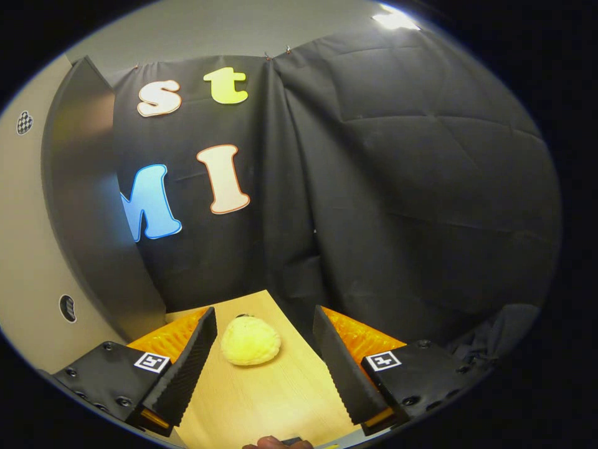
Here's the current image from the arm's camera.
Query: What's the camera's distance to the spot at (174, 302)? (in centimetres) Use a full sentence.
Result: Seen from the camera, the spot at (174, 302) lies at a depth of 63.4 centimetres.
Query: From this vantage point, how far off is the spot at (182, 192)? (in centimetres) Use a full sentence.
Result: Seen from the camera, the spot at (182, 192) lies at a depth of 62.9 centimetres.
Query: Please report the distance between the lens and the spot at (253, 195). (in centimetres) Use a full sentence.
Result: From the viewpoint of this photo, the spot at (253, 195) is 79.3 centimetres away.
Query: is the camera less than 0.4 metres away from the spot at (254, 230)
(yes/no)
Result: No.
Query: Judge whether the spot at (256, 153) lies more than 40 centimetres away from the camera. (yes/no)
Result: Yes.
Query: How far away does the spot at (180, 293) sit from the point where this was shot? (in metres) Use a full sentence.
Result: From the viewpoint of this photo, the spot at (180, 293) is 0.651 metres away.
